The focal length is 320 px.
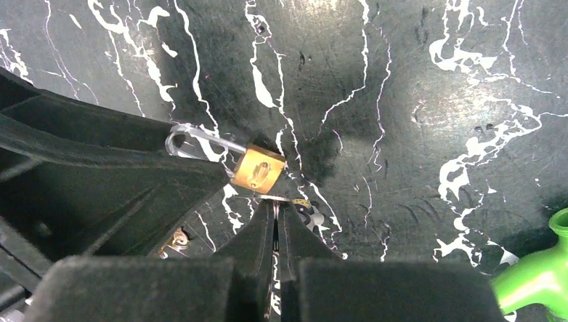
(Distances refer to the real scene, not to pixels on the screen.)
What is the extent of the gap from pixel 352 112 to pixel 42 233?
0.156 m

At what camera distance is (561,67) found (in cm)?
14.9

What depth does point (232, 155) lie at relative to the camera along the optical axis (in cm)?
21.9

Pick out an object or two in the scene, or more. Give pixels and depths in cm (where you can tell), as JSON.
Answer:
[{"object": "padlock", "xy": [259, 169], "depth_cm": 20.1}, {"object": "thin metal key", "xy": [277, 198]}]

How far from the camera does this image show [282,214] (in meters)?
0.119

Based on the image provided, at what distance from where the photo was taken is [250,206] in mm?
235

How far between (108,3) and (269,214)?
0.567ft

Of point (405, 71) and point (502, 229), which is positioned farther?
point (502, 229)

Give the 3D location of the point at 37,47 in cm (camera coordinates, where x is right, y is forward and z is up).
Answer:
(-17.6, 22.2, 8.1)

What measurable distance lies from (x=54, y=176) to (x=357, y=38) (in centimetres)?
15.0

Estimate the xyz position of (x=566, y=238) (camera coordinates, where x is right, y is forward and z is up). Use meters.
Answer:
(0.152, 0.169, -0.042)

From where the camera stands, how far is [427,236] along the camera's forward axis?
208 millimetres

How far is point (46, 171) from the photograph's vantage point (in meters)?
0.105

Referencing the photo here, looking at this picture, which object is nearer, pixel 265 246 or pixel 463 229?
pixel 265 246

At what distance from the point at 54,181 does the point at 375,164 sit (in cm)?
16.2

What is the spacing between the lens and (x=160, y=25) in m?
0.191

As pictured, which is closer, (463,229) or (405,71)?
(405,71)

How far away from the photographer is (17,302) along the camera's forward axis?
112 mm
